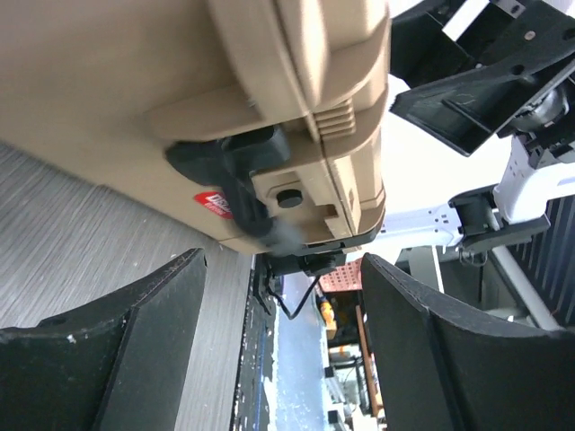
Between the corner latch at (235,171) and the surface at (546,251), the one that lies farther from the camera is the surface at (546,251).
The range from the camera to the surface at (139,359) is 0.08 m.
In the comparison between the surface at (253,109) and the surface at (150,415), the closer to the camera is the surface at (150,415).
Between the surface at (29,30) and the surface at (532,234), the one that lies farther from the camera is the surface at (532,234).
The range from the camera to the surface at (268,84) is 0.14 m.
